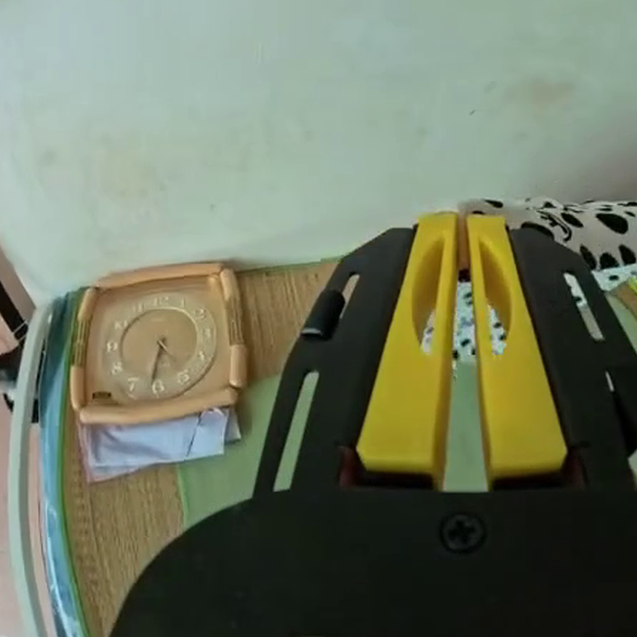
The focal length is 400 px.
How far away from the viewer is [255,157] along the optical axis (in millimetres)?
1131

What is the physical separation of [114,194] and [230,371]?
0.618 meters

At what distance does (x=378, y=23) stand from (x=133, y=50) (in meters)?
0.637

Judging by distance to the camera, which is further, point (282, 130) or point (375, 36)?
point (282, 130)

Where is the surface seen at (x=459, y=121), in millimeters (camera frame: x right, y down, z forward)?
(427, -629, 1112)

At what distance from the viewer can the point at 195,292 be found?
1.379m

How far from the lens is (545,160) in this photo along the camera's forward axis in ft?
4.185

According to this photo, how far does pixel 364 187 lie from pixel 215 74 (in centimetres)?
59.6

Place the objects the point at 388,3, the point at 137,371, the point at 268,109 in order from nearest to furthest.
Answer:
the point at 388,3 < the point at 268,109 < the point at 137,371

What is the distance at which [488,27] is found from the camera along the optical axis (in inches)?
33.50

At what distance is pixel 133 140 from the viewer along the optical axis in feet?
3.342

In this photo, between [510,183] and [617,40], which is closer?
[617,40]

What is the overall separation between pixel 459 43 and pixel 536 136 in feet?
1.690

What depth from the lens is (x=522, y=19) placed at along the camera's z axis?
82.3 cm

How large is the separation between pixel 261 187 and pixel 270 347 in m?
0.499

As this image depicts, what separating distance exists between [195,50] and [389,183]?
0.741m

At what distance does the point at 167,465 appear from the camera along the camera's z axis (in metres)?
1.143

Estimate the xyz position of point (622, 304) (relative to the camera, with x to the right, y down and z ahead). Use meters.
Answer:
(0.842, -0.005, 0.903)

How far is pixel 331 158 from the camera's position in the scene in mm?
1174

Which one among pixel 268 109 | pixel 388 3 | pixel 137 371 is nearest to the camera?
pixel 388 3

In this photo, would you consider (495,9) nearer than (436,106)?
Yes

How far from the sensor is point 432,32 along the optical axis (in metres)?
0.864

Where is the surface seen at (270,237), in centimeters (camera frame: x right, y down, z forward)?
(-17.3, -27.1, 138.8)
